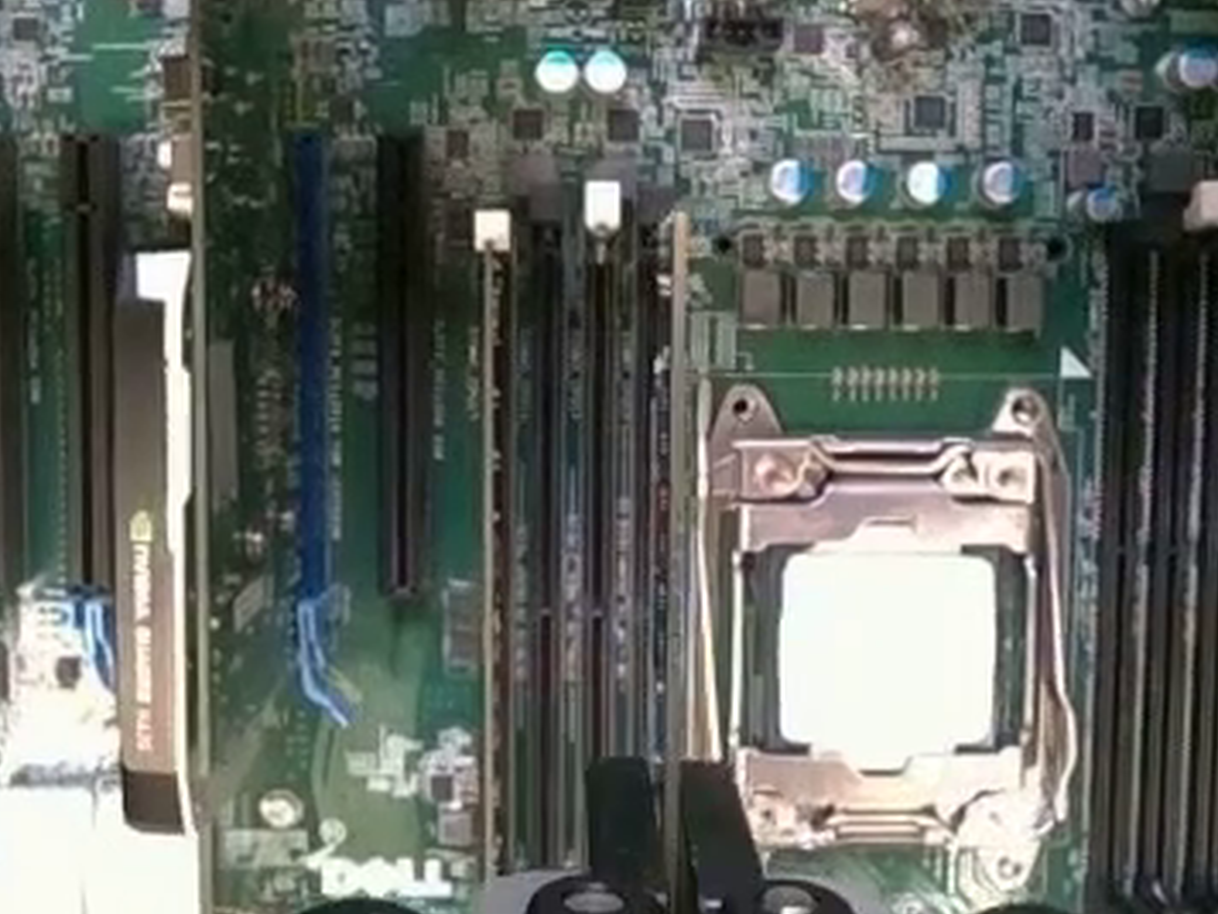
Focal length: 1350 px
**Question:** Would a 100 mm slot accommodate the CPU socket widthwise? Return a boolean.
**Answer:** true

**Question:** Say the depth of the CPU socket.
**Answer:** I'd say 266 mm.

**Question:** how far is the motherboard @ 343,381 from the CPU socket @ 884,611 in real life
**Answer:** Just about 116 mm.

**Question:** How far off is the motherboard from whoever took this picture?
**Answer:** Close to 270 mm.

